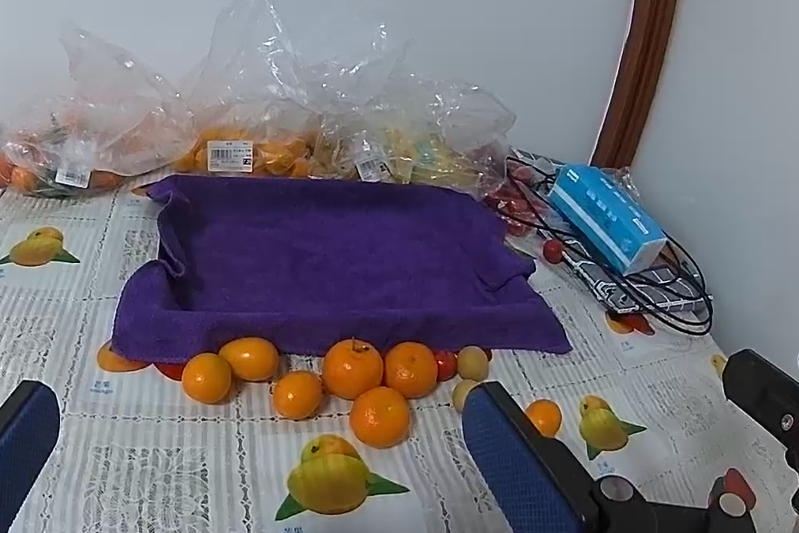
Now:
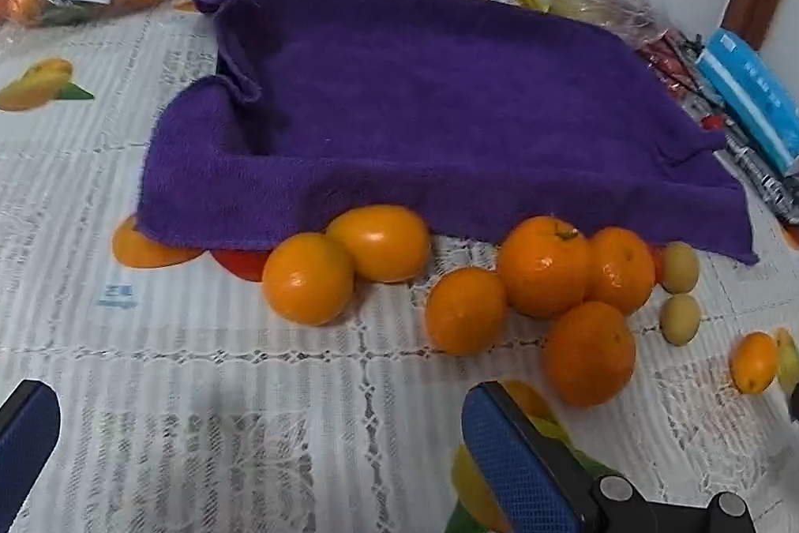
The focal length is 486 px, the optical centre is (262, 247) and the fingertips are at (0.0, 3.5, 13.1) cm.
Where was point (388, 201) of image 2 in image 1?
[256, 335]
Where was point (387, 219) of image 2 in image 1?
[253, 346]
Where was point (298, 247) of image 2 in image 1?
[200, 361]
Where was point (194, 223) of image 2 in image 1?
[145, 347]
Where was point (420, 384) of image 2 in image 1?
[271, 434]
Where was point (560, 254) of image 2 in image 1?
[356, 361]
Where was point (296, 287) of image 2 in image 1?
[198, 382]
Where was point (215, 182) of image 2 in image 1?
[156, 326]
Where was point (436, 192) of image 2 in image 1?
[284, 329]
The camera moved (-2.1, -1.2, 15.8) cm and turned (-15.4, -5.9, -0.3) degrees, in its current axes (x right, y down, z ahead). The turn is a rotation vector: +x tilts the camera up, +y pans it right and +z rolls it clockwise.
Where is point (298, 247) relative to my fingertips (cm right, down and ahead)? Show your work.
In image 1: (200, 361)
Lens distortion: small
Corrected for the turn = (200, 361) rotated by (15.4, 5.9, 0.3) degrees = (251, 228)
Disparity in x = 251 − 298 = -47 px
Pixels from centre = 251 − 262 = -11 px
Depth = (focal length × move right − pixels from centre × move ahead) / disparity = (486 × (-2.1) − (-11) × 15.8) / (-47) = (-1020.6 − (-173.8)) / (-47) = -846.8 / (-47) = 18.0 cm
Right of the camera = (x − centre x) × depth / focal length = (298 − 262) × 18.0 / 486 = 1.3 cm
Down from the camera = (y − centre y) × depth / focal length = (247 − 247) × 18.0 / 486 = 0.0 cm
From the fingertips = (right, down, depth) − fingertips = (1.3, 0.0, 18.0) − (0.0, 3.5, 13.1) = (1.3, -3.5, 4.9) cm
Between the fingers? no
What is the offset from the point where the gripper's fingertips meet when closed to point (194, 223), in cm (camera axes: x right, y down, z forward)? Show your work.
In image 1: (145, 347)
Lens distortion: small
Corrected for the turn = (145, 347) rotated by (15.4, 5.9, 0.3) degrees = (199, 214)
Disparity in y = 214 − 223 = -9 px, too small to triangulate
Depth by eye ≈ 20.3 cm
Right of the camera = (x − centre x) × depth / focal length = (194 − 262) × 20.3 / 486 = -2.8 cm
Down from the camera = (y − centre y) × depth / focal length = (223 − 247) × 20.3 / 486 = -1.0 cm
From the fingertips = (right, down, depth) − fingertips = (-2.8, -1.0, 20.3) − (0.0, 3.5, 13.1) = (-2.8, -4.5, 7.2) cm
Between the fingers? no
